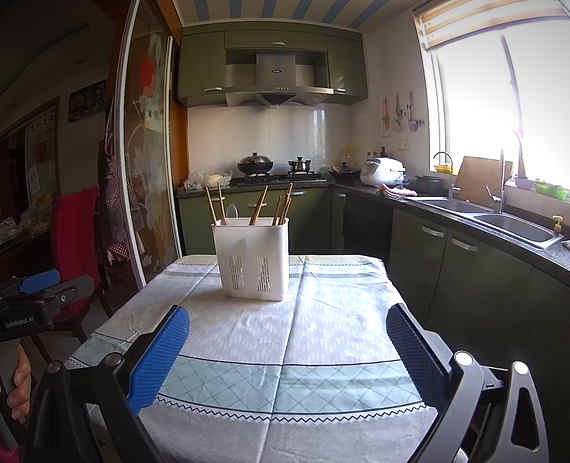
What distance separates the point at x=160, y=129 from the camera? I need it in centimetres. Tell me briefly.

That's 142.5 cm.

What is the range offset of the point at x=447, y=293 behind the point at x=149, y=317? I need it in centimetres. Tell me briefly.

Roughly 38.1 cm farther from the camera.

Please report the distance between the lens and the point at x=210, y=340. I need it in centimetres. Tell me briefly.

The camera is 35.7 cm from the point at x=210, y=340.

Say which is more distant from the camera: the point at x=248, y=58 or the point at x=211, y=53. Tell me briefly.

The point at x=248, y=58 sits farther back.

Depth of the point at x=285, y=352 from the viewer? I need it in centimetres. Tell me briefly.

It's roughly 33.4 cm from the lens.

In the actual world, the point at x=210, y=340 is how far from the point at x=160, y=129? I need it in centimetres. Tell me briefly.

Close to 157.9 cm.

